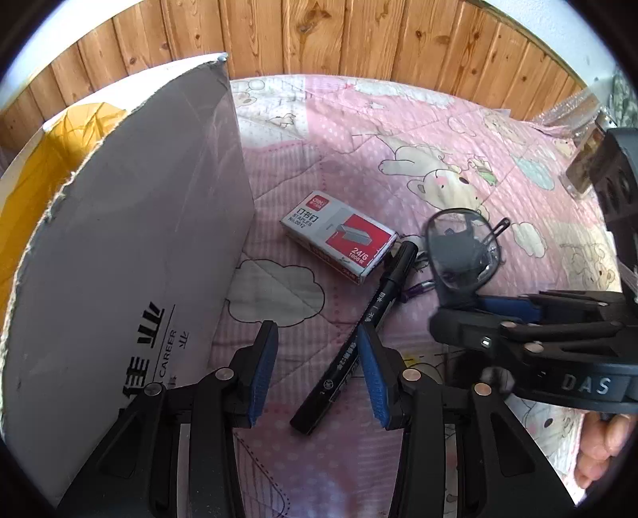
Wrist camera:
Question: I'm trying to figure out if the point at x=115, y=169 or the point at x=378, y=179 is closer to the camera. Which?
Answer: the point at x=115, y=169

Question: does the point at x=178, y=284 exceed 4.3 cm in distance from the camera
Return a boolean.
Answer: true

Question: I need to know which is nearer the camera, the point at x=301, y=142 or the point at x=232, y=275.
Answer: the point at x=232, y=275

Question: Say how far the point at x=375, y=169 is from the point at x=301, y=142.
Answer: approx. 7.7 cm

